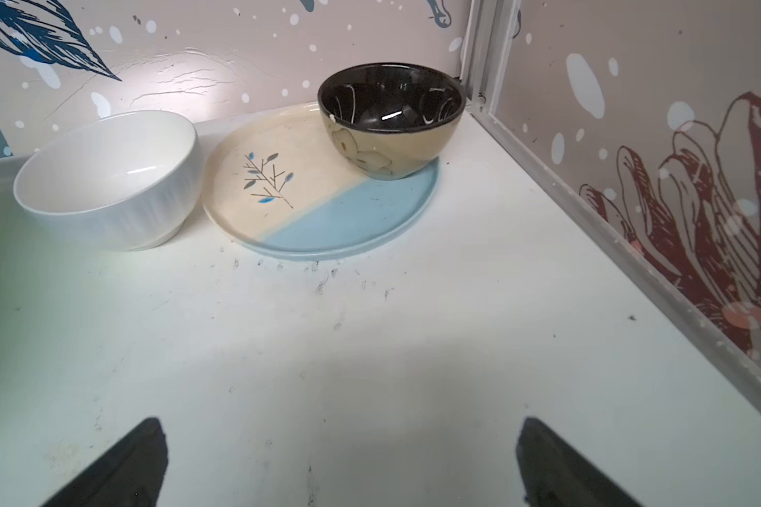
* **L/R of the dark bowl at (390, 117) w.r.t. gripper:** right
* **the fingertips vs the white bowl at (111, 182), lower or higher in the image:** lower
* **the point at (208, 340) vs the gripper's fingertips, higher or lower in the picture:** higher
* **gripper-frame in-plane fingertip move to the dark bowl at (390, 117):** right: 4 centimetres; up: 4 centimetres
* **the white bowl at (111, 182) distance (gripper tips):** 30 centimetres
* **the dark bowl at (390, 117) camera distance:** 32 centimetres
